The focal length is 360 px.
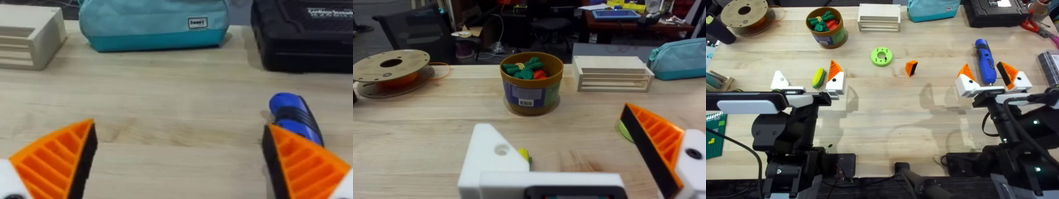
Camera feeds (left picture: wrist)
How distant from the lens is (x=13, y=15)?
1.817 feet

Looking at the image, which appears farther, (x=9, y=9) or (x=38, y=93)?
(x=9, y=9)

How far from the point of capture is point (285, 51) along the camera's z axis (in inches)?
19.86

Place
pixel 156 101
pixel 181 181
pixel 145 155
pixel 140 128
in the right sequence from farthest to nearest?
1. pixel 156 101
2. pixel 140 128
3. pixel 145 155
4. pixel 181 181

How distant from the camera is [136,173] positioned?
0.369 metres

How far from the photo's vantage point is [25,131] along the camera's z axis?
417mm

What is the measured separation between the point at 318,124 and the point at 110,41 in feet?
1.063

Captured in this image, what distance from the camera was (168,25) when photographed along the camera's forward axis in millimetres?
555

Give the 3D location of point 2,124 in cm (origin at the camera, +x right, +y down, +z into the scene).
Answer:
(-21.1, 3.1, 42.6)

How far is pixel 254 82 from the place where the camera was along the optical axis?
50.5 centimetres

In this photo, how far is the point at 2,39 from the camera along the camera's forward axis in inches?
20.48

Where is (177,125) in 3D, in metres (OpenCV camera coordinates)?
(0.000, 0.032, 0.429)

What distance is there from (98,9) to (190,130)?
0.252 m

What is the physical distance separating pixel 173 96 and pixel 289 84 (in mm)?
165

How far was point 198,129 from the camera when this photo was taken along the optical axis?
42.3cm

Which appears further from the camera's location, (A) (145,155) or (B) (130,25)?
(B) (130,25)

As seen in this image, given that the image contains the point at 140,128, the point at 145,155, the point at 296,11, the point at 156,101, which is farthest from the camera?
the point at 296,11

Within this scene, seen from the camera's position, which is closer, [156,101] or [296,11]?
[156,101]

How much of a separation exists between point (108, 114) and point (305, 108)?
0.235 m

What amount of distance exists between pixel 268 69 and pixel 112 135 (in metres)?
0.254

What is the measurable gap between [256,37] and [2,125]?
39.6 centimetres

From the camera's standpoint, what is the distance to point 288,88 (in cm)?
49.3

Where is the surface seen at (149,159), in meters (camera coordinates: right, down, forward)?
(-0.029, 0.066, 0.385)
